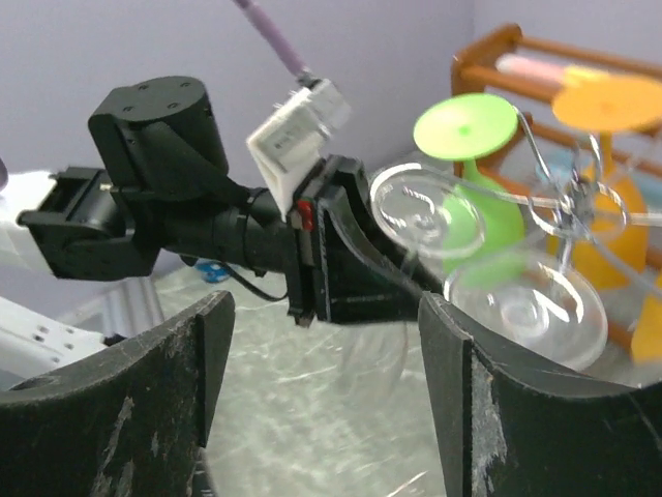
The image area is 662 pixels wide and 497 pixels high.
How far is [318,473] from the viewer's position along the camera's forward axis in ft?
1.664

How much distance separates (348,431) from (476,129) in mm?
378

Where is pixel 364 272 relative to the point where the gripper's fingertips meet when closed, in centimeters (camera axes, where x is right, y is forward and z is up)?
(2.3, 13.9, 0.2)

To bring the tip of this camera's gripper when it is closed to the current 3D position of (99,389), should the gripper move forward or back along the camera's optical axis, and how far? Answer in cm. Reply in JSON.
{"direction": "back", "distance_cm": 7.8}

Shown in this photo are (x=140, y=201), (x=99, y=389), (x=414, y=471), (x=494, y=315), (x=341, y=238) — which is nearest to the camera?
(x=99, y=389)

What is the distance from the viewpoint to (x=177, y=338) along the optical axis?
10.2 cm

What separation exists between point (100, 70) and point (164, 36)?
0.313ft

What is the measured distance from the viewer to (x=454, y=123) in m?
0.340

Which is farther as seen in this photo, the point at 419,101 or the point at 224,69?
the point at 419,101

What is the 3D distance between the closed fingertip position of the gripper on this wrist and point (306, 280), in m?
0.145

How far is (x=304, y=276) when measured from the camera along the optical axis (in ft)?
0.954

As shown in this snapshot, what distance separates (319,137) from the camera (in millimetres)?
236

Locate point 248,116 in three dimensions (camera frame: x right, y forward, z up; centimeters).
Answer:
(-13.2, 72.3, 21.2)

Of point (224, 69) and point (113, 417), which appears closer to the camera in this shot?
point (113, 417)

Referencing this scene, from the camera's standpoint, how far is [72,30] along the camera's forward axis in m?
0.558

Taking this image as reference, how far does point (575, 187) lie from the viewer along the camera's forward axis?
264mm

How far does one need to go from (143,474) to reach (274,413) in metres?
0.515

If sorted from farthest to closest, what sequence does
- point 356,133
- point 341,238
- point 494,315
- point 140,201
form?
point 356,133 → point 140,201 → point 341,238 → point 494,315

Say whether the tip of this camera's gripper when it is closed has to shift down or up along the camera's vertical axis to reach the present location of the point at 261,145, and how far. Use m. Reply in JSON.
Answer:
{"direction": "up", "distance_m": 0.072}

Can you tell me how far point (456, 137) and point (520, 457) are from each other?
297mm

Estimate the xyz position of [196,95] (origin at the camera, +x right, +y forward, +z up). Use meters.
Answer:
(-0.079, 0.266, 0.090)

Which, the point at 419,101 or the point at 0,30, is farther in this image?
the point at 419,101

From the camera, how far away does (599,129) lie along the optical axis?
295 mm

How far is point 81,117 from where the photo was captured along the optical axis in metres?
0.615

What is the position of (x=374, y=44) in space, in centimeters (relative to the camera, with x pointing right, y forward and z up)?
(7.4, 74.8, 34.3)

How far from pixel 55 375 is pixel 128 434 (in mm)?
18

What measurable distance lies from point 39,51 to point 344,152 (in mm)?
485
